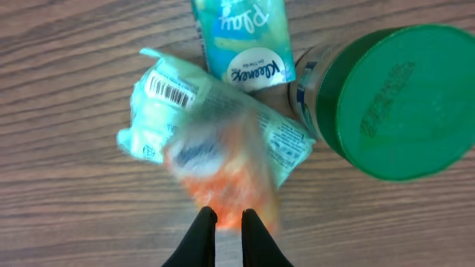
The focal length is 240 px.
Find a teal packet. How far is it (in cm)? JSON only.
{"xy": [241, 25], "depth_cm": 14.0}
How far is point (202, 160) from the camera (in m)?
0.13
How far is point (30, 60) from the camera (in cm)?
16.7
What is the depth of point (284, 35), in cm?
14.5
